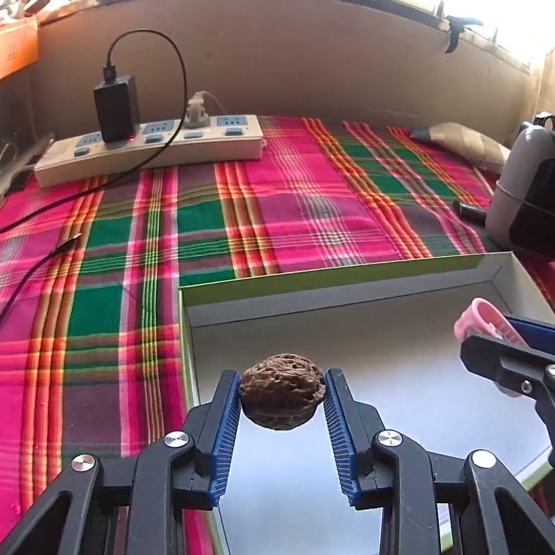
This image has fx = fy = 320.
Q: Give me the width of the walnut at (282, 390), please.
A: ~30mm
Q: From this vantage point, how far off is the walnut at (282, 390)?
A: ~104mm
